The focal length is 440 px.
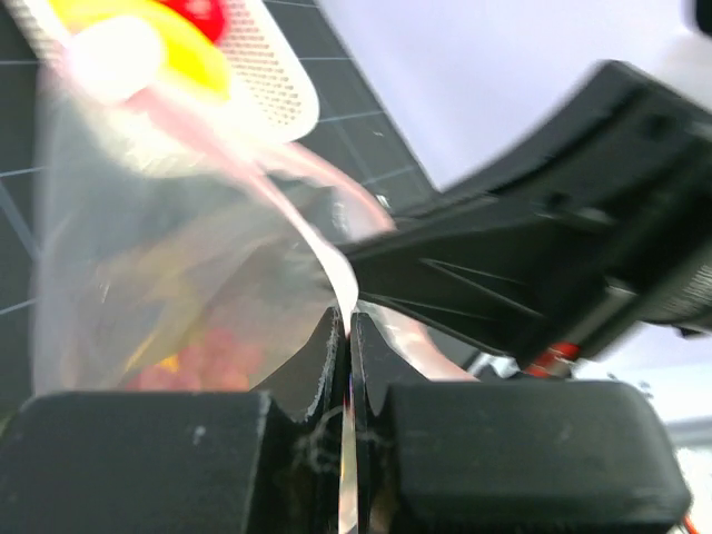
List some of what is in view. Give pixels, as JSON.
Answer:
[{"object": "pink zipper", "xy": [324, 254]}]

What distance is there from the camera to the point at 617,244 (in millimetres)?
135

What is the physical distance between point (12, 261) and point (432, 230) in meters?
0.341

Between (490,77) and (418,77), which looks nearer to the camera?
(490,77)

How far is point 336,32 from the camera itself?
2.446 feet

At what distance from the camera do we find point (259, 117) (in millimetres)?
533

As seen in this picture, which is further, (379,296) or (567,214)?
(379,296)

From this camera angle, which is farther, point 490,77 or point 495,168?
point 490,77

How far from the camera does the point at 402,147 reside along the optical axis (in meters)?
0.725

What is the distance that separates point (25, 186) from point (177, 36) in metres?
0.203

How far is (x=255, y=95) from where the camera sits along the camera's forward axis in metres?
0.529

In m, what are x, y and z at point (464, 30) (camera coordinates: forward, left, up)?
(0.672, -0.166, 0.370)

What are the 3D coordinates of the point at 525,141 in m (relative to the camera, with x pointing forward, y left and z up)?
(0.156, -0.060, 0.046)

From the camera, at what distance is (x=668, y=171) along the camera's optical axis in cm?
12.2

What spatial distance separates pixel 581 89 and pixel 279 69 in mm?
426

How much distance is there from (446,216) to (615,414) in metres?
0.119

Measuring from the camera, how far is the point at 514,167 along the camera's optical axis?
0.493 feet

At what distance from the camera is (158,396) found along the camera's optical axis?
0.034 metres
